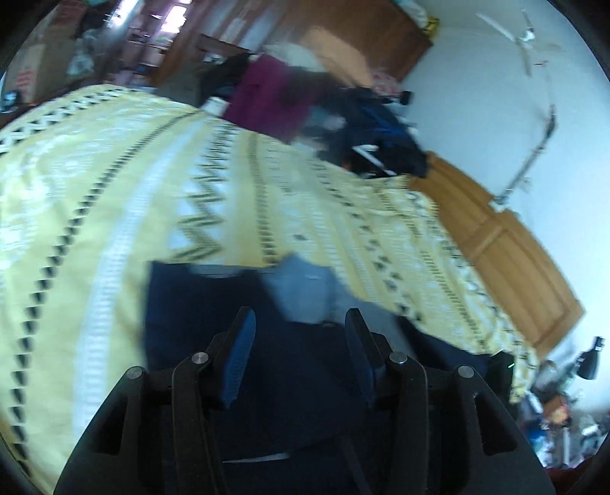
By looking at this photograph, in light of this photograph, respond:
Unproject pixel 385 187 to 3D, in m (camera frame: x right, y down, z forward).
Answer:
(0.449, -0.374, 1.205)

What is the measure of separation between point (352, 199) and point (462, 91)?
4.487 ft

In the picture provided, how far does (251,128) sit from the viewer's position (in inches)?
46.31

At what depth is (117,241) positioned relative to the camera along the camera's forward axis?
0.802 feet

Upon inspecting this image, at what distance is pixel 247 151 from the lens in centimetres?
75.9

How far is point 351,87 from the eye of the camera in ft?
4.30

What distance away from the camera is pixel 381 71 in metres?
1.43

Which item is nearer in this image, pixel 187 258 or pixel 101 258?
pixel 101 258

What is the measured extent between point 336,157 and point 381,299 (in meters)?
1.07

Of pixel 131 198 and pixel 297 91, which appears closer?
pixel 131 198

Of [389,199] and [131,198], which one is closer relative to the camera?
[131,198]

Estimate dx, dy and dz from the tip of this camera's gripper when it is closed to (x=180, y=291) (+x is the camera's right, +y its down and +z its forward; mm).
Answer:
(-151, 10, 126)

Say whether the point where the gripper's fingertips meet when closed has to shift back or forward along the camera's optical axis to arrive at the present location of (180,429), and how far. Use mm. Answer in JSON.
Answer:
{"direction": "back", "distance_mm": 87}

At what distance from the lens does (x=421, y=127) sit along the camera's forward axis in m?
1.44

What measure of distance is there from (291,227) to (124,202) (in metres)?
0.36

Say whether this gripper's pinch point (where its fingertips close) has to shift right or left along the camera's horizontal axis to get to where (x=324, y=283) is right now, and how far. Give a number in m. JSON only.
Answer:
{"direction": "right", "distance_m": 0.039}

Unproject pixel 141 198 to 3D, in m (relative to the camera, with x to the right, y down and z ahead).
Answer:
(-0.275, -0.096, 0.321)

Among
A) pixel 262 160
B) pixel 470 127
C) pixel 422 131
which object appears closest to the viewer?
pixel 262 160

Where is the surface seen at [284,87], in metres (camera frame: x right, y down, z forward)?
(-0.114, -0.960, 1.090)

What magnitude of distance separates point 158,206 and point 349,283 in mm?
415

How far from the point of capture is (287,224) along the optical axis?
539mm

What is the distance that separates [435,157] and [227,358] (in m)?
1.71

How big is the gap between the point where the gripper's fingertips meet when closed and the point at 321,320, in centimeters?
25.9

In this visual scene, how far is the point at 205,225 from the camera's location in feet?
1.23

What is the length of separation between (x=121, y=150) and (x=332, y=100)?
4.348 ft

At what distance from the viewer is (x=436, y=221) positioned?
110.6cm

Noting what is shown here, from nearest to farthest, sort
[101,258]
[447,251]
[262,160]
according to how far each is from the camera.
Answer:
[101,258] → [262,160] → [447,251]
